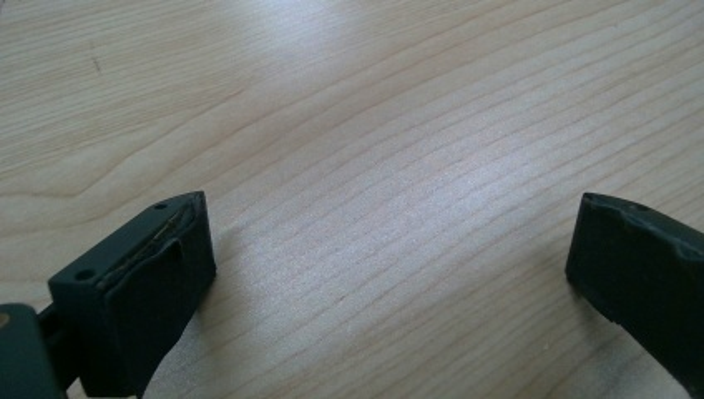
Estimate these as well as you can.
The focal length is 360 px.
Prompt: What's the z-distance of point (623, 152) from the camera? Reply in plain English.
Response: In this image, the depth of point (623, 152) is roughly 11.0 centimeters.

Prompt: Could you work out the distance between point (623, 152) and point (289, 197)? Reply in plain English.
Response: A straight line from point (623, 152) to point (289, 197) would be 10.3 centimeters long.

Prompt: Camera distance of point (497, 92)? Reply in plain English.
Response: In this image, the depth of point (497, 92) is roughly 12.0 centimeters.

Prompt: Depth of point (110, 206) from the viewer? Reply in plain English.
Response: The picture puts point (110, 206) at a depth of 10.4 centimeters.

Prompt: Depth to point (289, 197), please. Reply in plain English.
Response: Point (289, 197) has a depth from the camera of 10.5 centimeters.

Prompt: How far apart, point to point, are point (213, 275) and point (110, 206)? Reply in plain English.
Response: Straight-line distance, point (213, 275) to point (110, 206): 4.0 centimeters.

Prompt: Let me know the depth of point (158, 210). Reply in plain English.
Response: Seen from the camera, point (158, 210) lies at a depth of 7.3 centimeters.

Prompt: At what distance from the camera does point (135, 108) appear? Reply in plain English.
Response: From where the picture was taken, point (135, 108) is about 11.8 centimeters away.

